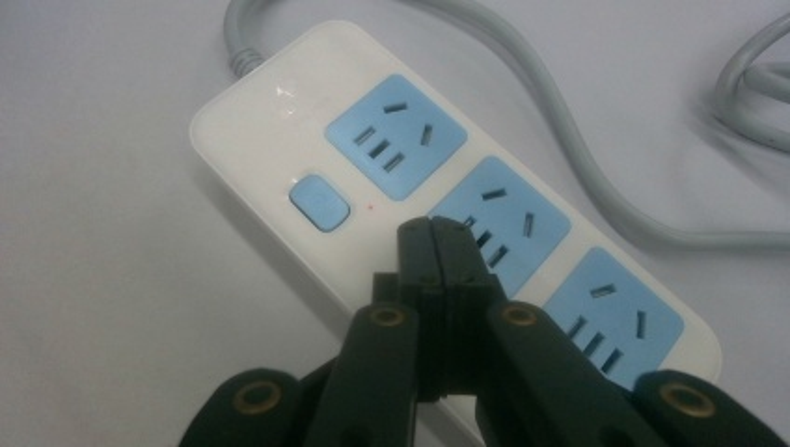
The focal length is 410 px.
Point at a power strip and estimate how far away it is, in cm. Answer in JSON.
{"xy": [347, 153], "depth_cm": 12.4}
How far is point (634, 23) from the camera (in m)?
0.186
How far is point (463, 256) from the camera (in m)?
0.085
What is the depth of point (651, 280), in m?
0.118
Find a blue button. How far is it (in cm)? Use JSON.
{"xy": [317, 200], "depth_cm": 11.9}
